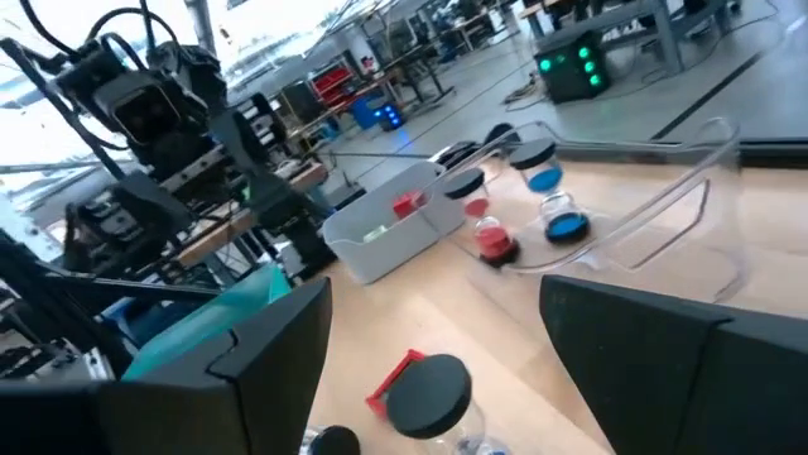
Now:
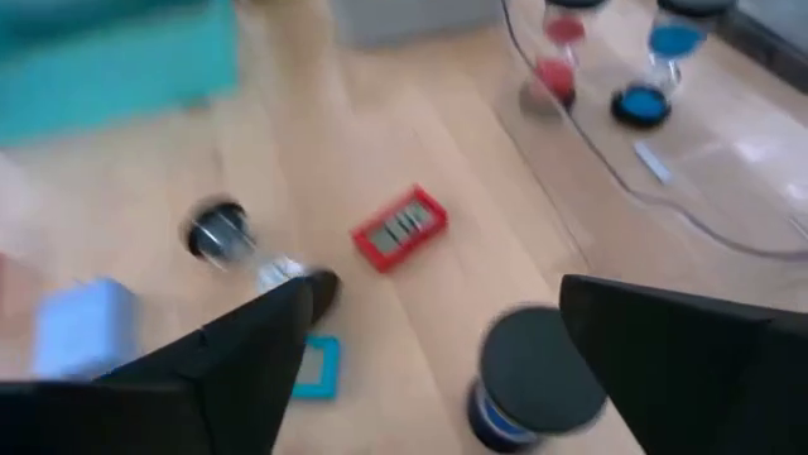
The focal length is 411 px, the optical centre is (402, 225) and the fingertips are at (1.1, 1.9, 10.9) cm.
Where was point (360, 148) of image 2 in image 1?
[375, 343]
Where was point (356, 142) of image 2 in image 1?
[373, 340]
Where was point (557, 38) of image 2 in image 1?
[476, 213]
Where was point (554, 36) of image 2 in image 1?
[473, 212]
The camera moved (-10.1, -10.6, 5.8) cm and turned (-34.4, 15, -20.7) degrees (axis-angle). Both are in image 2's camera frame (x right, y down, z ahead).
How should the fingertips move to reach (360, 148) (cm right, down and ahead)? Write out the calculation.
In image 1: (375, 343)
Lens distortion: small
With the camera's turn undone = (375, 343) rotated by (34.4, -15, 20.7) degrees = (263, 51)
Shift in x = 263 - 360 = -97 px
Pixels from centre = 263 - 402 = -139 px
Depth = (focal length · move right - pixels from centre · move ahead) / shift = (411 · (-10.1) - (-139) · 5.8) / (-97) = (-4151.1 - (-806.2)) / (-97) = -3344.9 / (-97) = 34.5 cm
Right of the camera = (x - centre x) · depth / focal length = (360 - 402) · 34.5 / 411 = -3.5 cm
Down from the camera = (y - centre y) · depth / focal length = (148 - 225) · 34.5 / 411 = -6.5 cm
From the fingertips = (right, down, depth) - fingertips = (-3.5, -6.5, 34.5) - (1.1, 1.9, 10.9) = (-4.6, -8.4, 23.6) cm
Would closing now pinch that exact spot? no
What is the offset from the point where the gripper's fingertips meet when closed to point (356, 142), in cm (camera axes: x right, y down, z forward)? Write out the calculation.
In image 1: (373, 340)
Lens distortion: small
With the camera's turn undone = (373, 340) rotated by (34.4, -15, 20.7) degrees = (262, 47)
Shift in y = 47 - 142 = -95 px
Pixels from centre = 47 - 225 = -178 px
Depth = (focal length · move down - pixels from centre · move ahead) / shift = (411 · (-10.6) - (-178) · 5.8) / (-95) = (-4356.6 - (-1032.4)) / (-95) = -3324.2 / (-95) = 35.0 cm
Right of the camera = (x - centre x) · depth / focal length = (356 - 402) · 35.0 / 411 = -3.9 cm
Down from the camera = (y - centre y) · depth / focal length = (142 - 225) · 35.0 / 411 = -7.1 cm
From the fingertips = (right, down, depth) - fingertips = (-3.9, -7.1, 35.0) - (1.1, 1.9, 10.9) = (-5.0, -9.0, 24.1) cm
Would closing now pinch that exact spot? no
